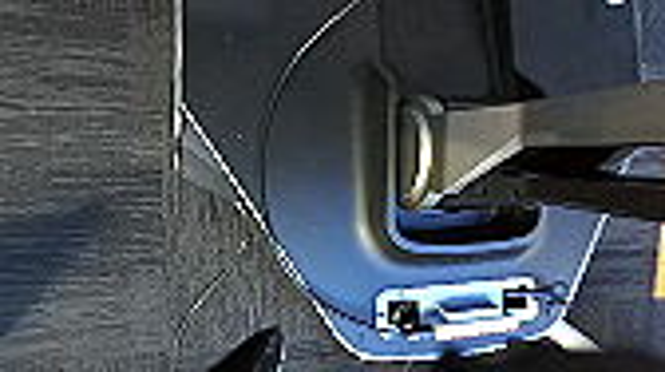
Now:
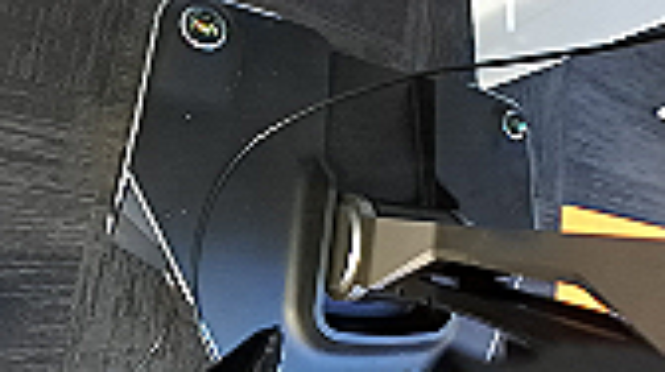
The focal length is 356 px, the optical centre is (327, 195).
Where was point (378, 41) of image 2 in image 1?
out of view
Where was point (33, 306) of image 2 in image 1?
[133, 217]
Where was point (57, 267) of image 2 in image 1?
[143, 182]
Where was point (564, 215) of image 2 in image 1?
out of view
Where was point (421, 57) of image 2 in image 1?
out of view
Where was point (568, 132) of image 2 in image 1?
out of view
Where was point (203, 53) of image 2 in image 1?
out of view
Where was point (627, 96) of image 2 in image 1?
out of view
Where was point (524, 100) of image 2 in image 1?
out of view
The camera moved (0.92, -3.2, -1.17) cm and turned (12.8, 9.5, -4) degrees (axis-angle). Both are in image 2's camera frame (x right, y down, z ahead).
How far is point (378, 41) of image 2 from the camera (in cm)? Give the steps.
In image 1: out of view, so can't triangulate
Depth ~ 84.5 cm
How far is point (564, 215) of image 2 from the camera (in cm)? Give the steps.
In image 1: out of view, so can't triangulate
Depth ~ 107.2 cm
